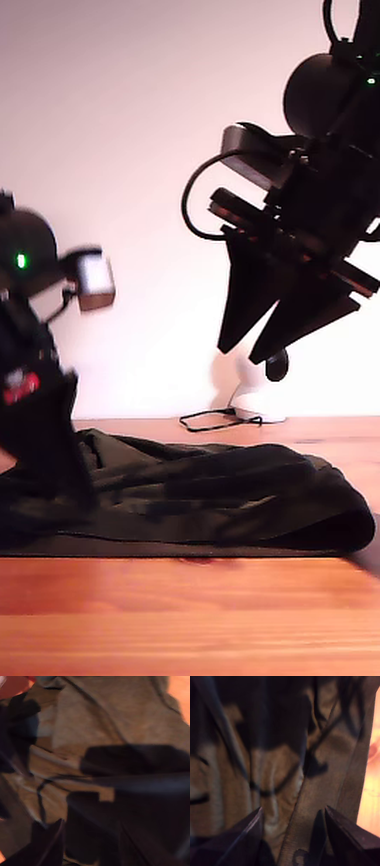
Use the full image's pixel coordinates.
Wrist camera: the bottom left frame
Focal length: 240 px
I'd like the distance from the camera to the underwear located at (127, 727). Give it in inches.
9.0

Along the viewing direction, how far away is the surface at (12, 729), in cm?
26.1

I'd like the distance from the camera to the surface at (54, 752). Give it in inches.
9.8

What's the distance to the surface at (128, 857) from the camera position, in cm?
10.6

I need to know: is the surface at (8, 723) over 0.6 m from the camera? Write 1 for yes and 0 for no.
0

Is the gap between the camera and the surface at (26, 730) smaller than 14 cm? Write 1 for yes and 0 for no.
0

